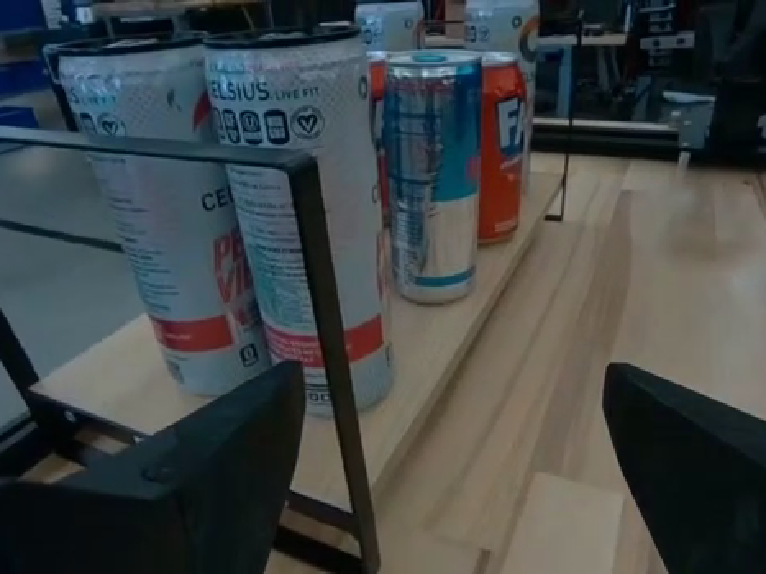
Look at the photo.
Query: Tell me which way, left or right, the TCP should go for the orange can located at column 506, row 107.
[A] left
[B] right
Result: [B]
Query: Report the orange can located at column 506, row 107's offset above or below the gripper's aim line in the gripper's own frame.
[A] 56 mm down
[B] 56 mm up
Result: [B]
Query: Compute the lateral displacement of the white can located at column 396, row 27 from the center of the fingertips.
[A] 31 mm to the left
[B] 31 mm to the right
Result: [A]
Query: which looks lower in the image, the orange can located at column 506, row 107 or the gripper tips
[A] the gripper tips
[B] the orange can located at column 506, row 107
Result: [A]
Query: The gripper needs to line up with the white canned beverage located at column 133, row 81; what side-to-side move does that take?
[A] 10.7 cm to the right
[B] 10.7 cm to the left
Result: [B]
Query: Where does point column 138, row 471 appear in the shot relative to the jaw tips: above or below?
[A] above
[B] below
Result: [B]
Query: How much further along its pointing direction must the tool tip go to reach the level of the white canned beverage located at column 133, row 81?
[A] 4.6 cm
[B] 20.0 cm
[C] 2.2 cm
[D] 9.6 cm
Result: [D]
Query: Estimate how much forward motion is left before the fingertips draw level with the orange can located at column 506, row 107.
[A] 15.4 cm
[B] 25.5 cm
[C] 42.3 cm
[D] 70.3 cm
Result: [B]
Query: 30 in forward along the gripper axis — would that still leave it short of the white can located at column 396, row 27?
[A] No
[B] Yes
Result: [A]
